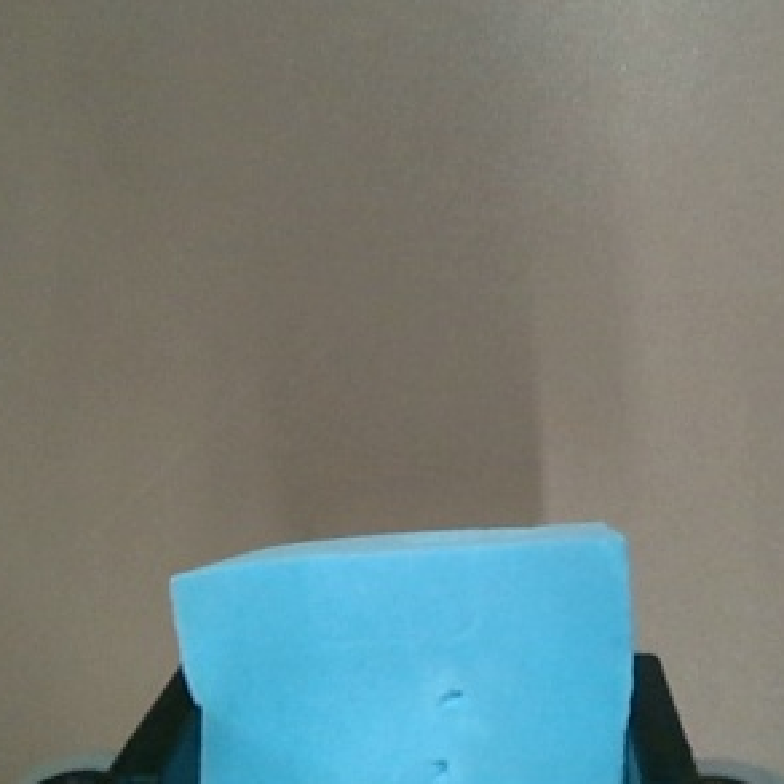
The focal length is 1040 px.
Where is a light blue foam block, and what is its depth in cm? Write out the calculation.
Location: (416, 697)
Endpoints: (201, 767), (620, 749)
Span in pixels = √((620 − 201)² + (767 − 749)²) = 419 px
Actual span ≈ 5.5 cm
Distance from the camera = focal length × actual span / span in pixels = 1040 × 5.5 / 419 = 13.7 cm
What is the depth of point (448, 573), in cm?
13.6
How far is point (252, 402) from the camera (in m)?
0.28
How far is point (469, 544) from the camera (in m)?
0.14
